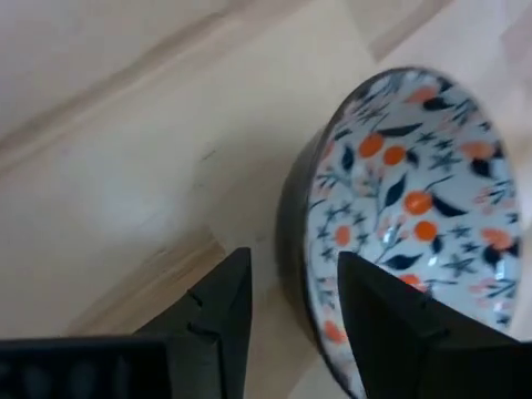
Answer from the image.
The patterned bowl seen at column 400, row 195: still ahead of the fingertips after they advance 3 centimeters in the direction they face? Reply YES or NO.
YES.
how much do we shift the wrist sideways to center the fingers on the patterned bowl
5.5 centimeters to the right.
